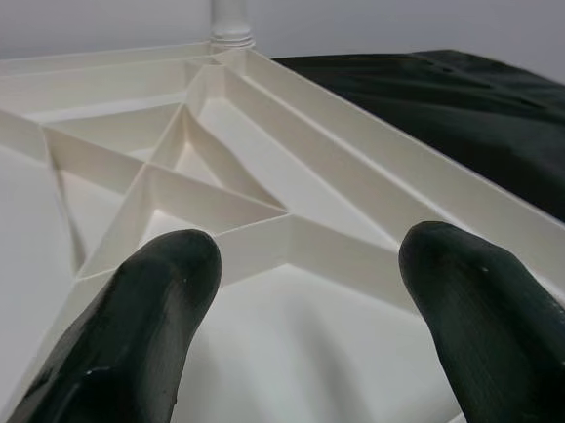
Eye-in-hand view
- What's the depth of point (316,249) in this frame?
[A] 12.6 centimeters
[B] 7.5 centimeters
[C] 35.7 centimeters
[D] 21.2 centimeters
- D
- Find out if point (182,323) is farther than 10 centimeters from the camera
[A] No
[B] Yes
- A
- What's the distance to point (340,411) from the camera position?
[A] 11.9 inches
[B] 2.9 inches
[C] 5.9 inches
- C
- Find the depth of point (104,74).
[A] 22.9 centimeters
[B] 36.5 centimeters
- B
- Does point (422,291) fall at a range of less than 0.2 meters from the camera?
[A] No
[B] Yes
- B
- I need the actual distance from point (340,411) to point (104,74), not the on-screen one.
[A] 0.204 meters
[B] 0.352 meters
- B
